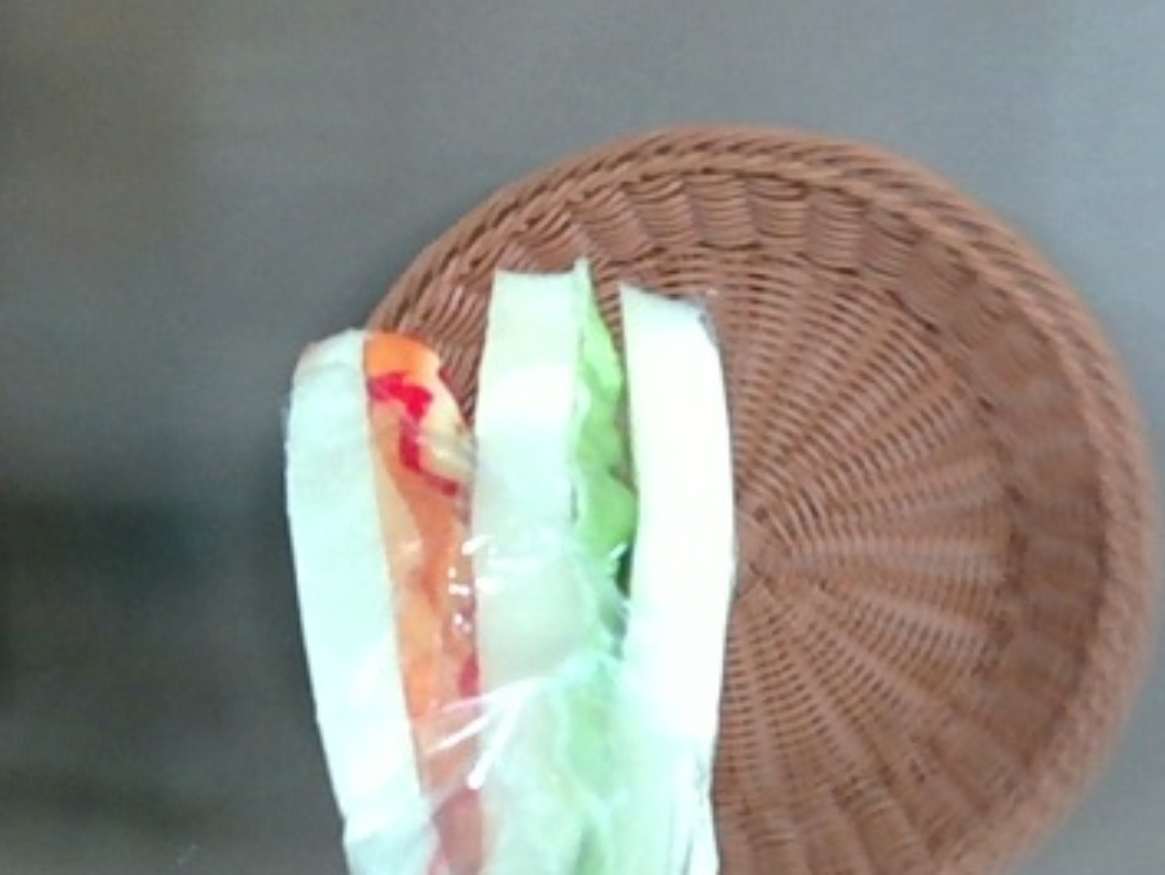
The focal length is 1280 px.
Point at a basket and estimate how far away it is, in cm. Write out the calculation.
Position in the image: (945, 473)
Edge pixels: (630, 138), (1029, 850)
Apparent size = sqrt((1029 - 630)**2 + (850 - 138)**2) = 816 px
Physical size ~ 27.9 cm
Distance = focal length * physical size / apparent size = 1280 * 27.9 / 816 = 43.8 cm
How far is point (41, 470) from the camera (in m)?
0.509
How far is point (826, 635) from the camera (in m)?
0.483
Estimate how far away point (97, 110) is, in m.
0.486
